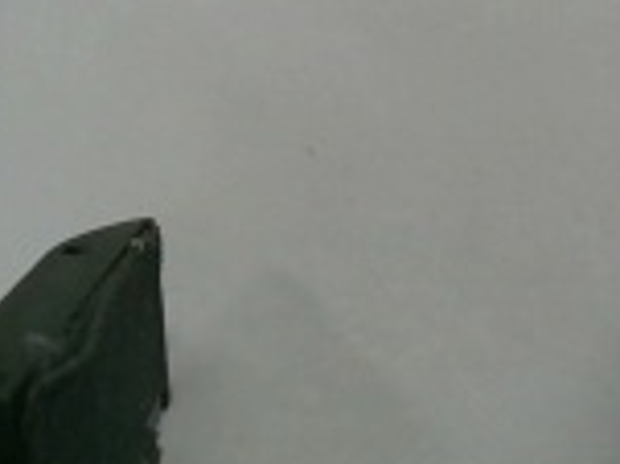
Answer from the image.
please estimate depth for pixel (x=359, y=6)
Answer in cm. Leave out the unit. 15.6
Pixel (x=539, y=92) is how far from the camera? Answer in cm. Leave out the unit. 14.5
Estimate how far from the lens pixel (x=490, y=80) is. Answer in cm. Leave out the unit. 14.7
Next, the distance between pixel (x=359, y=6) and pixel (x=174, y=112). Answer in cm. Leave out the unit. 3.7
